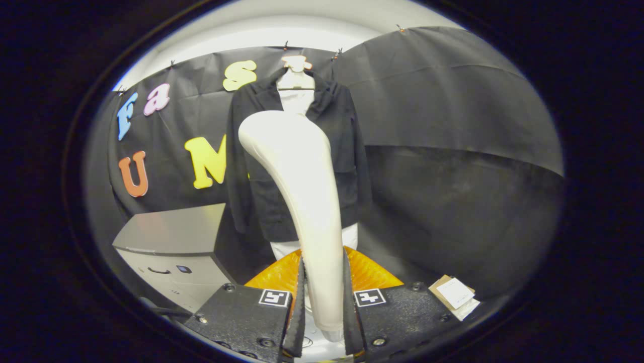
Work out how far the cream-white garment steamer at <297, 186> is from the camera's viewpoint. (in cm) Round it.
12 cm.
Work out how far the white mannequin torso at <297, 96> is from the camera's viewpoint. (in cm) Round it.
43 cm.
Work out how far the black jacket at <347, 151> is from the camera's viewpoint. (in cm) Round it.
52 cm.
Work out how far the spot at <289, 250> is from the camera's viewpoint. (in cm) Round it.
50 cm.
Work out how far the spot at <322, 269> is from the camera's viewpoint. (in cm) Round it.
10 cm.
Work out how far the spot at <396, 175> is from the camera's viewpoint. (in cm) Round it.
68 cm.
